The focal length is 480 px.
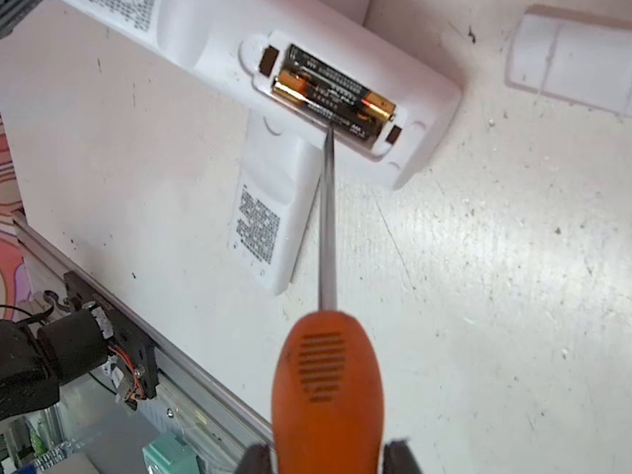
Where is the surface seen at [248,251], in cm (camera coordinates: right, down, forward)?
(-4.1, 0.7, 29.6)

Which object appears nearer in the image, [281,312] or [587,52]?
[587,52]

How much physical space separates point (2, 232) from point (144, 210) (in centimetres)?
46.5

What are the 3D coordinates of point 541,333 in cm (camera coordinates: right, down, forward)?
(9.2, 3.6, 19.7)

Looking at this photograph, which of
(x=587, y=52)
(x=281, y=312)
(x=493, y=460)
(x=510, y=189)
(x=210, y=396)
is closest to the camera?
(x=587, y=52)

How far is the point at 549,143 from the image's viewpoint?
17.0 centimetres

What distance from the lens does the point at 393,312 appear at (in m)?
0.251

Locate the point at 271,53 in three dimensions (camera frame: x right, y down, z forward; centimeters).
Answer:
(-1.7, -6.8, 18.5)

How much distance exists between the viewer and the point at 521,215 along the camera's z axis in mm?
186

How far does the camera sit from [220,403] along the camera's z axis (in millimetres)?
428

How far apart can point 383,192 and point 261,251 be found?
0.298 feet

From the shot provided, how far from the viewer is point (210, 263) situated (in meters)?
0.370

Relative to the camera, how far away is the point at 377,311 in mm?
260

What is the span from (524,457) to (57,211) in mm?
554

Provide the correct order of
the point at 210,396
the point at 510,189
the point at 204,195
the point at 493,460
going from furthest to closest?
the point at 210,396 > the point at 204,195 > the point at 493,460 > the point at 510,189

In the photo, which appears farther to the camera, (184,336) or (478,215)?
(184,336)

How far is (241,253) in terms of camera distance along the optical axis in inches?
11.94

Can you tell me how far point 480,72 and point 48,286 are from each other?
2.276 feet

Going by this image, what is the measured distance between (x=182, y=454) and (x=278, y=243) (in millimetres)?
302

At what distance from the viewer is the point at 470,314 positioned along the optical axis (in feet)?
0.717

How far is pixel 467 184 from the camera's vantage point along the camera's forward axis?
0.649ft

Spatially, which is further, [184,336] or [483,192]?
[184,336]

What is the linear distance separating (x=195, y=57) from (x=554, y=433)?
21.0cm
